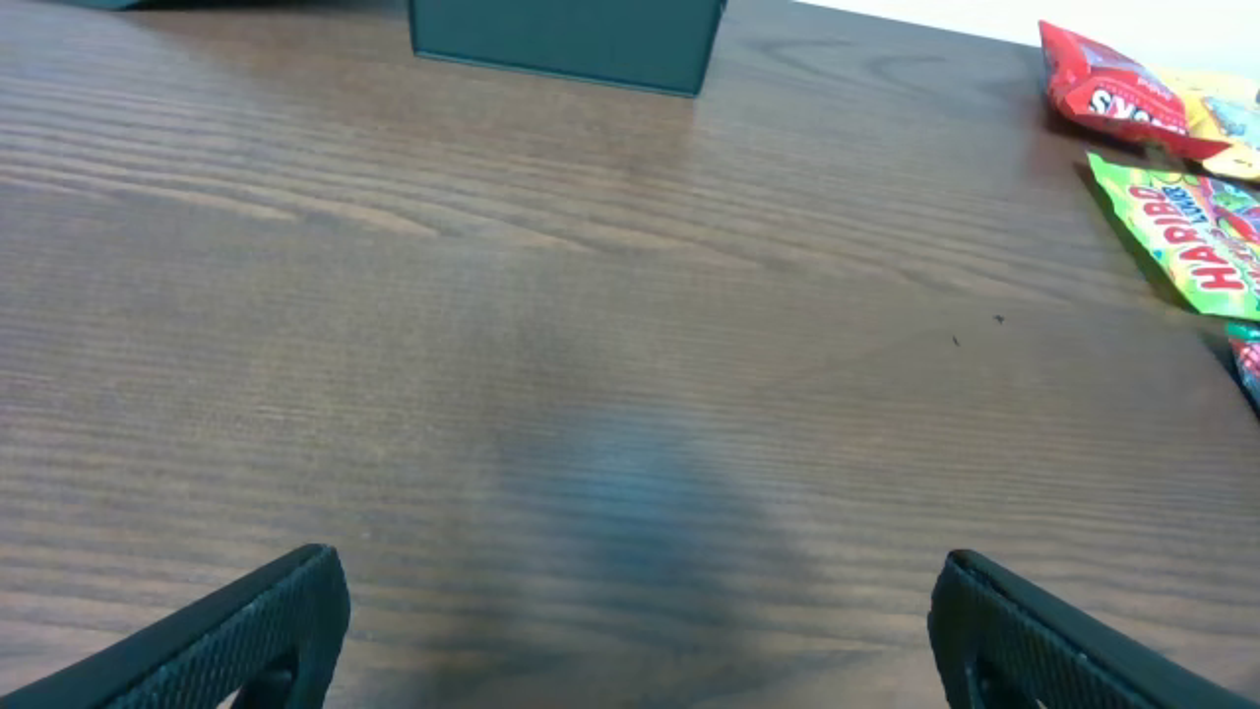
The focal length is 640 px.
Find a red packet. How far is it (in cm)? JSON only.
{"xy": [1109, 95], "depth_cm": 46.8}
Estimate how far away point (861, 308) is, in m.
0.322
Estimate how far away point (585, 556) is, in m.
0.218
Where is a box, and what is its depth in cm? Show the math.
Location: (623, 42)
Opposite edges: (414, 48), (711, 48)
Apparent size = 711 − 414 = 297 px
Real size ≈ 18.2 cm
Distance = focal length × real size ÷ apparent size = 640 × 18.2 ÷ 297 = 39.2 cm
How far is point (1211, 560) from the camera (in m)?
0.265
